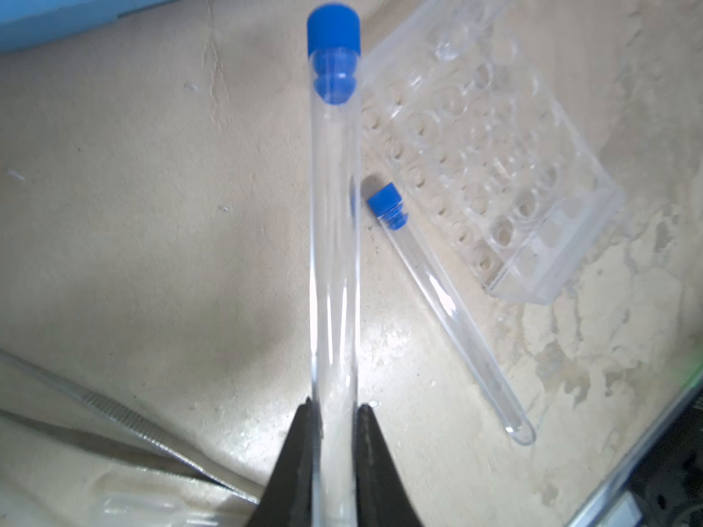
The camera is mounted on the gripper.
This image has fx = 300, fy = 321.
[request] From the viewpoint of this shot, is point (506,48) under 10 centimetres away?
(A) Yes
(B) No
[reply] B
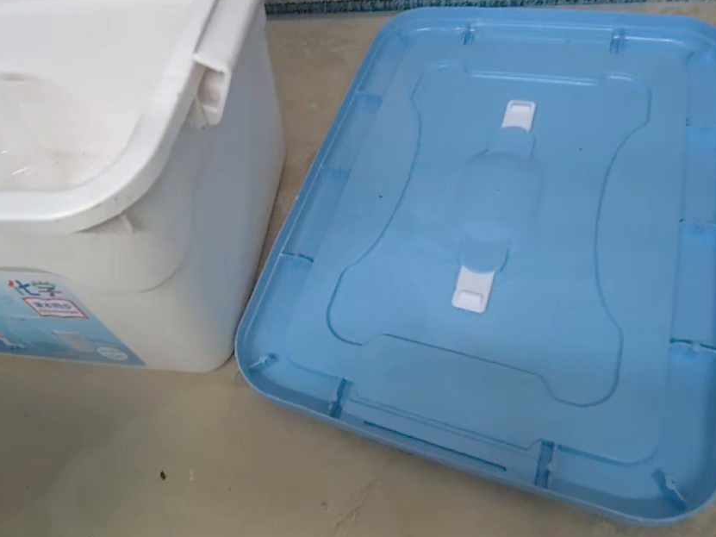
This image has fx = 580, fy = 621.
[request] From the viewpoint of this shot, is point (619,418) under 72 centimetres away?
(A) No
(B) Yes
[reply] B
